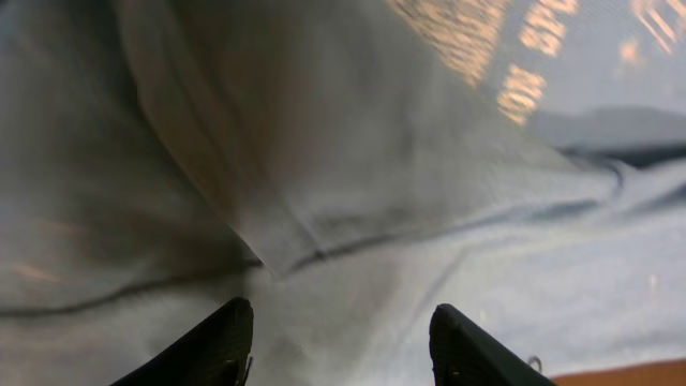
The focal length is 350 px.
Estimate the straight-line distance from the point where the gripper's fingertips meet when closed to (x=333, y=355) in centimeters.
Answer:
5.1

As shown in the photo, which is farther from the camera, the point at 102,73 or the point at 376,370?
the point at 376,370

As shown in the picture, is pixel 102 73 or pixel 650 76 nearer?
pixel 102 73

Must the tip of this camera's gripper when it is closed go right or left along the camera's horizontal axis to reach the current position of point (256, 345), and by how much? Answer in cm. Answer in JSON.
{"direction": "left", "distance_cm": 3.1}

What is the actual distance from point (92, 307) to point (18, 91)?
64mm

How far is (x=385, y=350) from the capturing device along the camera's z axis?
141 mm

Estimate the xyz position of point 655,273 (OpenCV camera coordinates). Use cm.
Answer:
(14.0, 3.6, 15.5)

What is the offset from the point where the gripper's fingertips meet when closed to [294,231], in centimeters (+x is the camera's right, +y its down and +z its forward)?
(-1.4, -2.3, 0.9)

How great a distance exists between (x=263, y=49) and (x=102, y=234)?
2.62 inches

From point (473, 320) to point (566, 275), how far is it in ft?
0.140

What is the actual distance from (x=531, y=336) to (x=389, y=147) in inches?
4.76

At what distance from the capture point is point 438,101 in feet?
0.316

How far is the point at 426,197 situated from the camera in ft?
0.355

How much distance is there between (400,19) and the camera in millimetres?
85

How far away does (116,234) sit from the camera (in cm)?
9.5

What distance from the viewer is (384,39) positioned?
8.6 centimetres

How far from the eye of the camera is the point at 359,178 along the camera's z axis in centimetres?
10.1

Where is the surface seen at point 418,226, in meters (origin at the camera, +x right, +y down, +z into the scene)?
(0.024, 0.011, 0.114)

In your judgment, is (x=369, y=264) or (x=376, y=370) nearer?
(x=369, y=264)

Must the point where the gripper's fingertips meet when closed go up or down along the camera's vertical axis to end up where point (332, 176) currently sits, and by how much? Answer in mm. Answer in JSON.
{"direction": "up", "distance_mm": 39}

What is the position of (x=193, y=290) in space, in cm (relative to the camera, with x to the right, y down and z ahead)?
(-4.7, 3.0, 10.7)

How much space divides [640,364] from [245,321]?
0.725 ft

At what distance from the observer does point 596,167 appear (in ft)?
0.379

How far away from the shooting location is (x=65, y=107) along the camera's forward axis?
0.260ft

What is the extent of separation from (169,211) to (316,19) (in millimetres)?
63

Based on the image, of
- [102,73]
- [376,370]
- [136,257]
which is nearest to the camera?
[102,73]

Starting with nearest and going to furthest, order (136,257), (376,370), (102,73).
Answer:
(102,73) < (136,257) < (376,370)
